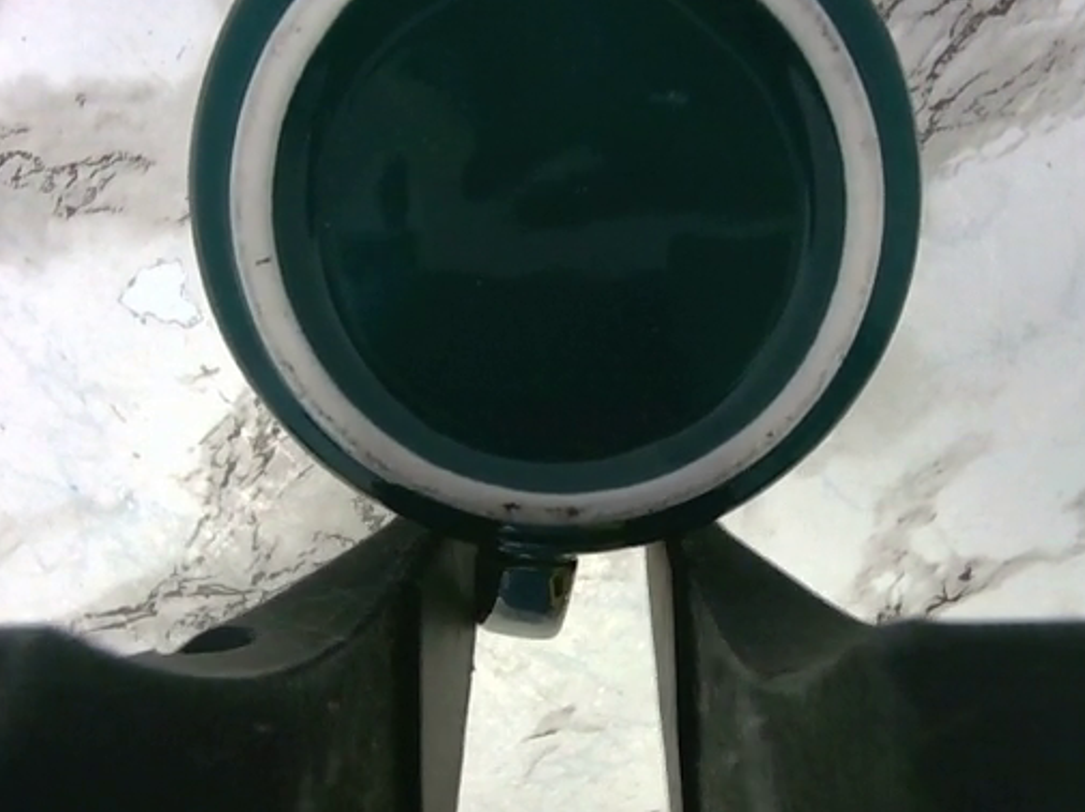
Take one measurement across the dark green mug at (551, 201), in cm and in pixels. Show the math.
Real size ~ 8.4 cm
Edges: (194, 201), (918, 201)
Size in pixels = 918 - 194 = 724 px
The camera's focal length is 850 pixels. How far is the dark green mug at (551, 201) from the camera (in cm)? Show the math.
Depth = focal length * real size / size in pixels = 850 * 8.4 / 724 = 9.9 cm
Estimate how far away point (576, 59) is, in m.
0.097
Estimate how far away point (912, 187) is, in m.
0.098
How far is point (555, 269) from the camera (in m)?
0.102
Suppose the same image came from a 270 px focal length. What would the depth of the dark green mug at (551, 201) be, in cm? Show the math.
Depth = focal length * real size / size in pixels = 270 * 8.4 / 724 = 3.1 cm
